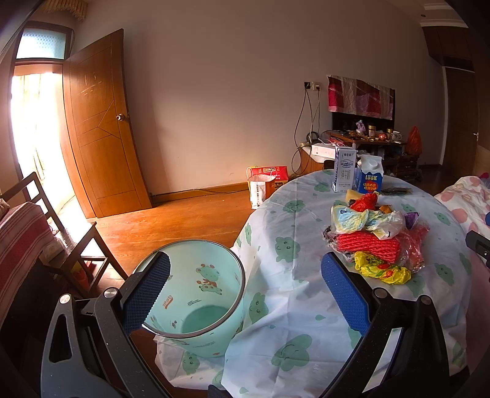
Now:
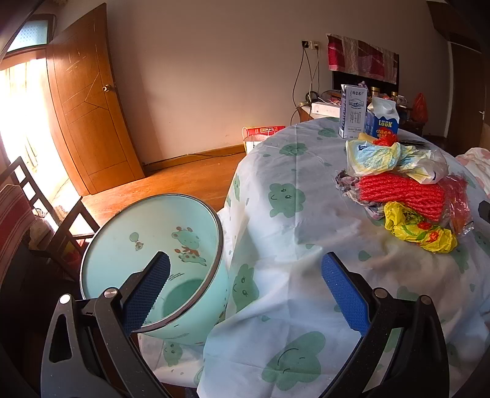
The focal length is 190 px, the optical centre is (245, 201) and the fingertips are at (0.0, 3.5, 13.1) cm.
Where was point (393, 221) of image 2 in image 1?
[358, 264]
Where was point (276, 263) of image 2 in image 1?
[279, 291]
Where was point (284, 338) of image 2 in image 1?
[284, 338]
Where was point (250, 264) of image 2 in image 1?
[262, 292]
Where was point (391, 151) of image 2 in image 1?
[361, 217]
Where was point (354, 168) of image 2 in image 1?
[336, 227]
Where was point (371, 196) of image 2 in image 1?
[345, 247]
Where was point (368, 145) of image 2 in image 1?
[347, 211]
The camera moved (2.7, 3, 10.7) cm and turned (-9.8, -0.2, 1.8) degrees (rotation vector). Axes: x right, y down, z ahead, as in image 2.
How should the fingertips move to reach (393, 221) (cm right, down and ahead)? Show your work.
In image 1: (358, 264)
Lens distortion: too large to triangulate
Depth ≈ 14.8 cm
Right of the camera ≈ 15.1 cm
Down from the camera ≈ 2.1 cm
From the fingertips = (right, down, depth) − fingertips = (15.1, 2.1, 14.8) − (0.0, 3.5, 13.1) = (15.1, -1.4, 1.7) cm
Would closing now pinch that exact spot? no
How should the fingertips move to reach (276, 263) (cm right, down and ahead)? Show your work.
In image 1: (279, 291)
Lens distortion: too large to triangulate
Depth ≈ 17.9 cm
Right of the camera ≈ 3.0 cm
Down from the camera ≈ 6.2 cm
From the fingertips = (right, down, depth) − fingertips = (3.0, 6.2, 17.9) − (0.0, 3.5, 13.1) = (3.0, 2.7, 4.8) cm
Would closing now pinch that exact spot? no
